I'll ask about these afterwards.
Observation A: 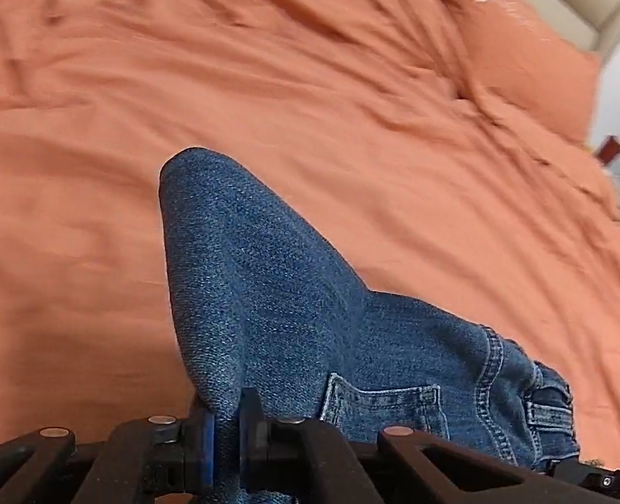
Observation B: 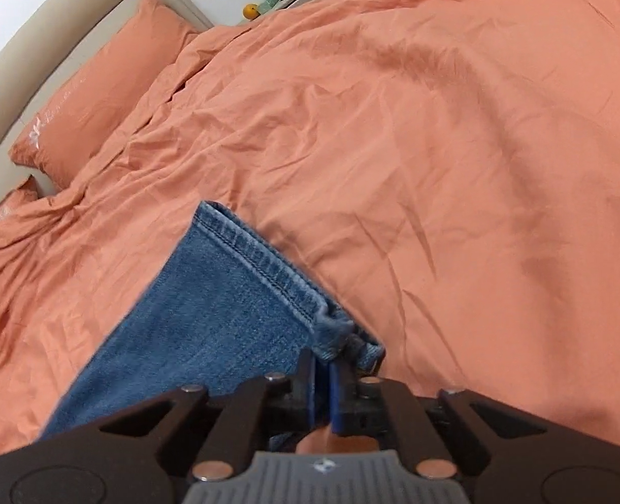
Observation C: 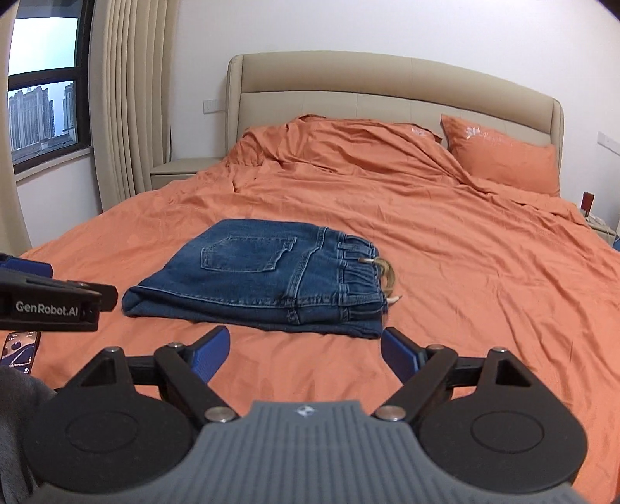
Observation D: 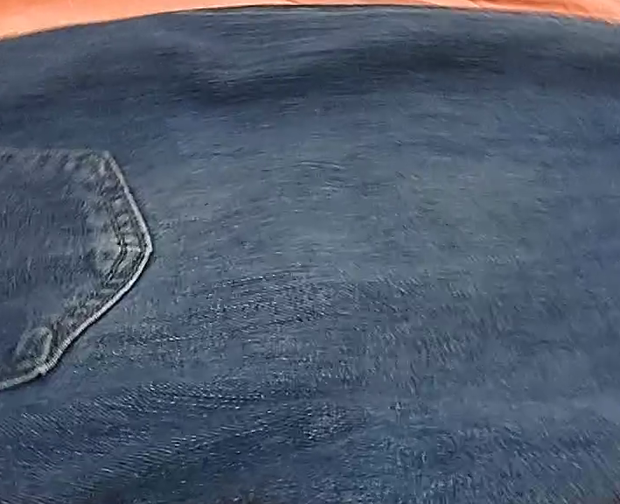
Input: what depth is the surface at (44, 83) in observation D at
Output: about 25.3cm
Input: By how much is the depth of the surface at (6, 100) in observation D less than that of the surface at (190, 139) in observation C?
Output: 146.4cm
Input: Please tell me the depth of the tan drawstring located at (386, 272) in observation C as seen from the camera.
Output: about 42.6cm
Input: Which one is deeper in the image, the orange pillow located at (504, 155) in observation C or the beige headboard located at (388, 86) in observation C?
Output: the beige headboard
